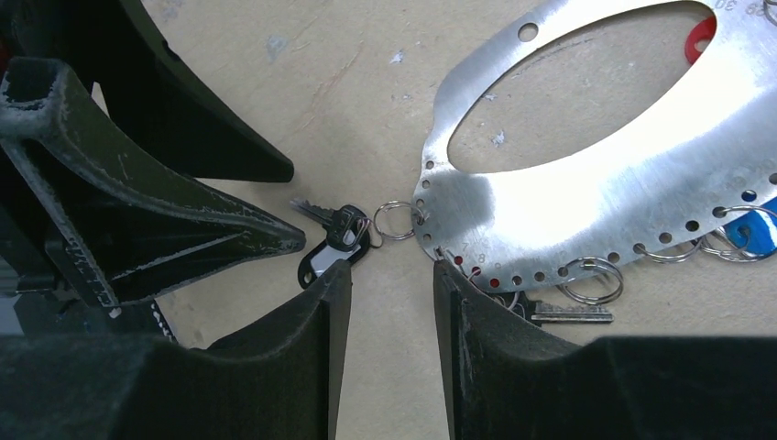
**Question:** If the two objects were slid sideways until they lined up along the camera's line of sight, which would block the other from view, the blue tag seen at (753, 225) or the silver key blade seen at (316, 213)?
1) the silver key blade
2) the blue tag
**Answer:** 2

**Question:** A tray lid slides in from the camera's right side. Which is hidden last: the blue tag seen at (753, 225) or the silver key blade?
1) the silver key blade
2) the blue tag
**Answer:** 1

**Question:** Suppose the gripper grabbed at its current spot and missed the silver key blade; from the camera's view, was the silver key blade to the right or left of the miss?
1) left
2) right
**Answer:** 1

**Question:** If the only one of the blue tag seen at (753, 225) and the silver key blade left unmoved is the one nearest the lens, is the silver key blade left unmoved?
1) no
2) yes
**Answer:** 1

